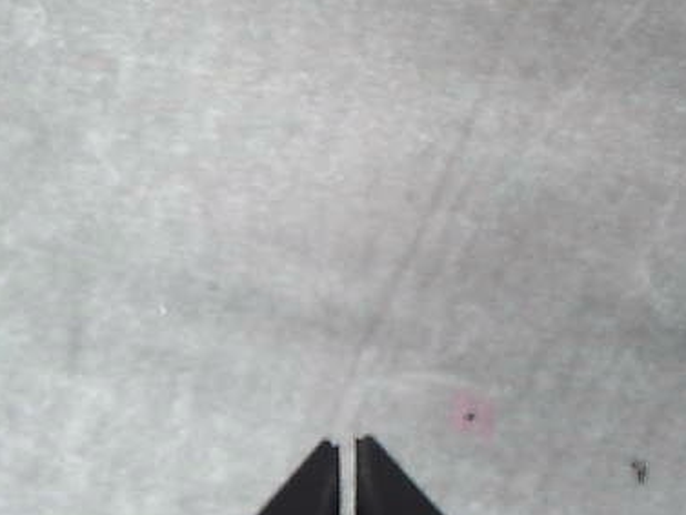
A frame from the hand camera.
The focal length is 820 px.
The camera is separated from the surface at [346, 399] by 19 cm.
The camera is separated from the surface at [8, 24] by 23 cm.
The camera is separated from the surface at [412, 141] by 20 cm.
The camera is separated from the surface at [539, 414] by 18 cm.
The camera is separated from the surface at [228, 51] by 22 cm.
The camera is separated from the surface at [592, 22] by 20 cm.
